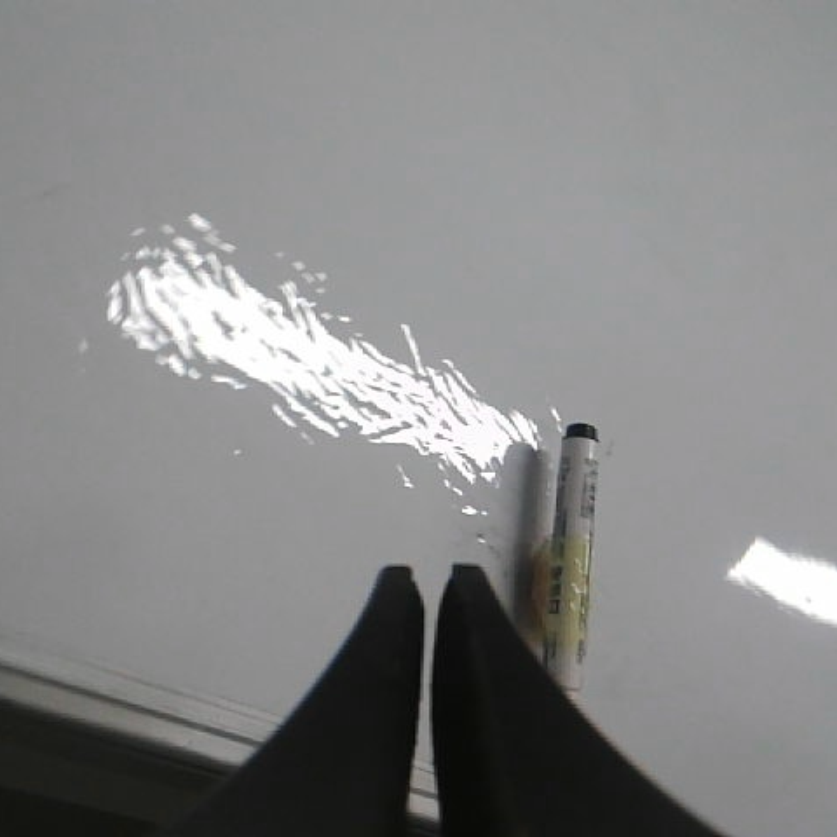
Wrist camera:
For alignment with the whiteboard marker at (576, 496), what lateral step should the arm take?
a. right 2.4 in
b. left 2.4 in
a
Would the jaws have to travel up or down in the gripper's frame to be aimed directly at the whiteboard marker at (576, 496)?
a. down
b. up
a
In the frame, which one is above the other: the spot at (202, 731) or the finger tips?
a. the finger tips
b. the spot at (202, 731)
a
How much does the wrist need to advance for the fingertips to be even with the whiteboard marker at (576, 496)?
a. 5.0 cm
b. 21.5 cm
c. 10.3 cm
b
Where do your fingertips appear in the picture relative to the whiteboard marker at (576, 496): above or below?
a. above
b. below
b
